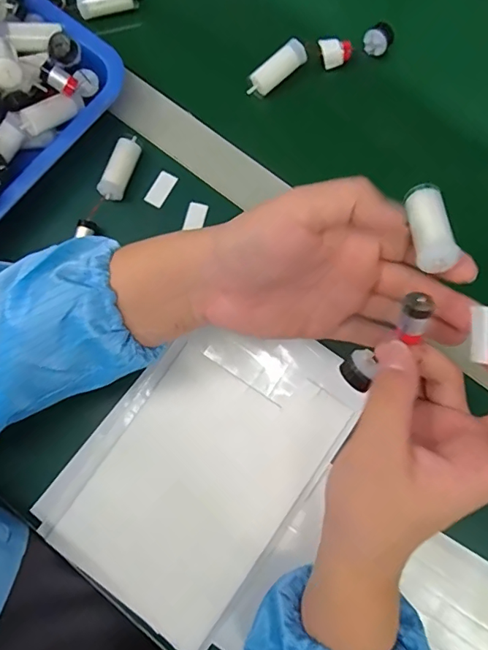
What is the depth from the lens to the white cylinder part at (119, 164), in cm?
40.0
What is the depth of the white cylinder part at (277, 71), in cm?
41.3
